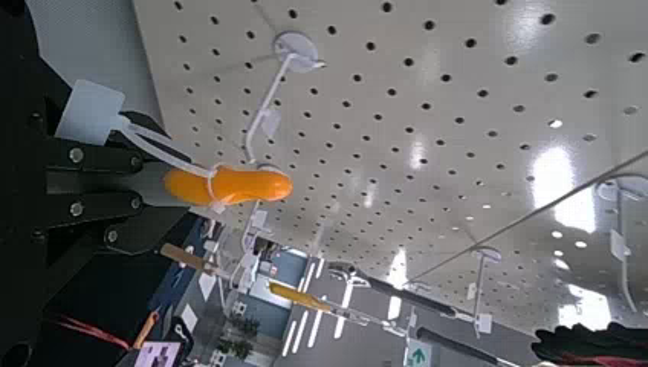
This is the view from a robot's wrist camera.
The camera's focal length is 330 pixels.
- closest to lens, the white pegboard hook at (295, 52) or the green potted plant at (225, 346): white pegboard hook
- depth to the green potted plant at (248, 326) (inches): 171.1
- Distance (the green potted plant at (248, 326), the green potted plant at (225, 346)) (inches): 14.0
